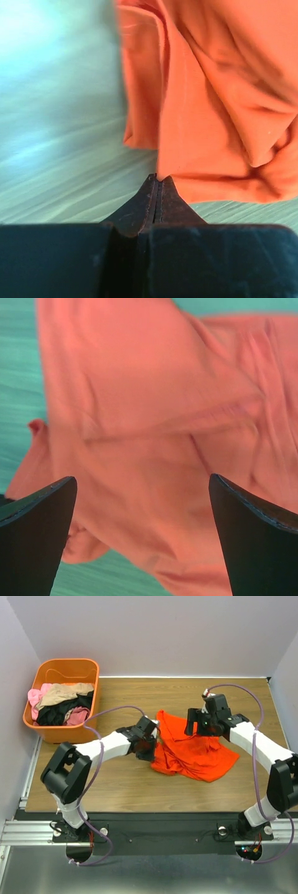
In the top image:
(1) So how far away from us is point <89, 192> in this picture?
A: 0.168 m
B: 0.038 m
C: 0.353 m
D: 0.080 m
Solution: A
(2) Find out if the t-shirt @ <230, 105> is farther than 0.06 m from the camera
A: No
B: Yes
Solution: B
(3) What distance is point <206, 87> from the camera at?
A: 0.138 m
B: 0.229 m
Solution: A
